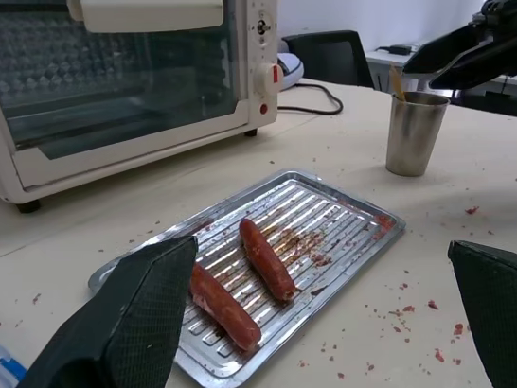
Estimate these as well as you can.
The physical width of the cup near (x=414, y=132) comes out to 5 cm.
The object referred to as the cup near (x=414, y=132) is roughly 10 cm long.
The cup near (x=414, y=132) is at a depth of 40 cm.
